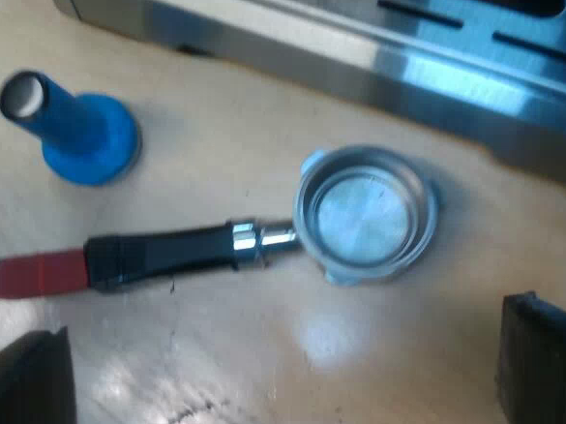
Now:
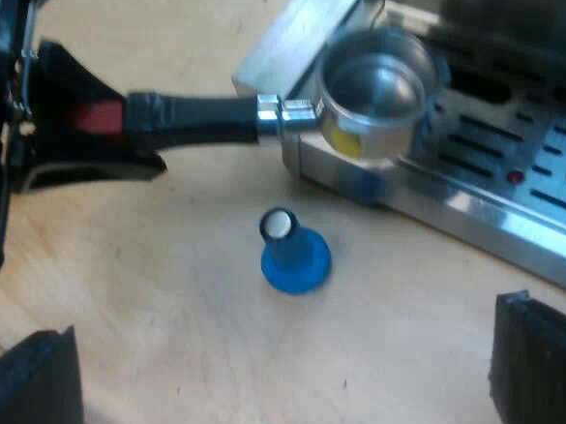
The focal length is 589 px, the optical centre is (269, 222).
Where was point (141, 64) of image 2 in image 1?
out of view
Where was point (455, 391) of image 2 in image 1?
[307, 283]
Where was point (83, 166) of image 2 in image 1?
out of view
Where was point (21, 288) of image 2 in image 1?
out of view
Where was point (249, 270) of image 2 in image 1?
[33, 160]
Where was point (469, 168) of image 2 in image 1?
out of view
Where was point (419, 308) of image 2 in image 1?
[258, 182]
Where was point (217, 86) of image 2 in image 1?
out of view
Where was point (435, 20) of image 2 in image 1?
out of view
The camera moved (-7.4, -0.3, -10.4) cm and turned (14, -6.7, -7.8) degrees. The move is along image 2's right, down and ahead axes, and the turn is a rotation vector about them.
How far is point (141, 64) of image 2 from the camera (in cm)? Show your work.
Match in image 1: out of view, so can't triangulate
Estimated depth ≈ 55.7 cm
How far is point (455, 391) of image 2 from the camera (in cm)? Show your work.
Match in image 1: (307, 283)
Lens distortion: small
Corrected for the turn = (307, 283) rotated by (-14, 6.7, 7.8) degrees = (362, 447)
Disparity in x = 362 − 455 = -93 px
Pixels from centre = 362 − 269 = 93 px
Depth = (focal length × move right − pixels from centre × move ahead) ÷ disparity = (589 × (-7.4) − 93 × (-10.4)) ÷ (-93) = (-4358.6 − (-967.2)) ÷ (-93) = -3391.4 ÷ (-93) = 36.5 cm
